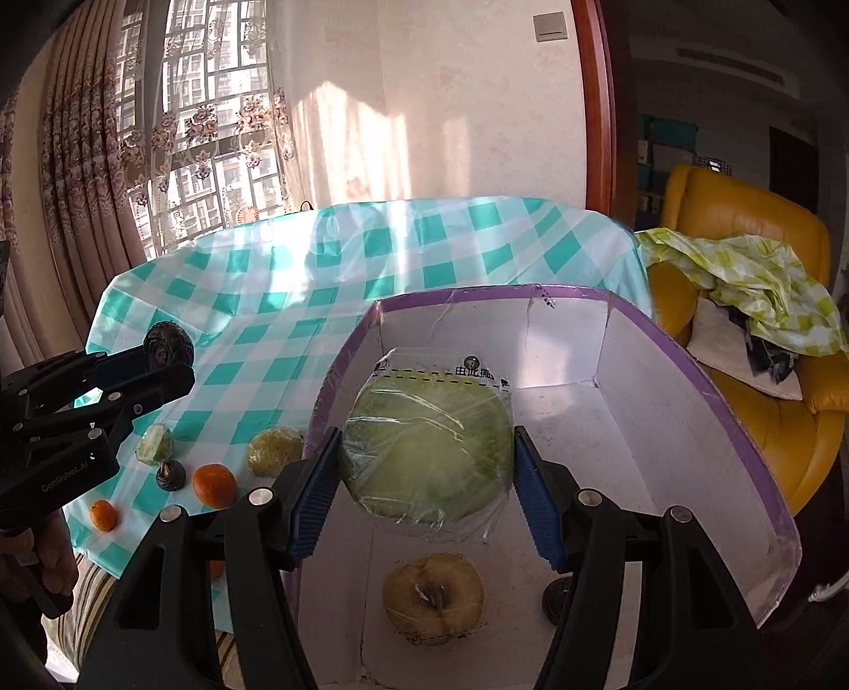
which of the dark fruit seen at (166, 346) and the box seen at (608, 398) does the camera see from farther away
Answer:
box
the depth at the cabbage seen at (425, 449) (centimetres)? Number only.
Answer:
10.2
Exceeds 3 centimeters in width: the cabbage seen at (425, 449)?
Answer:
Yes.
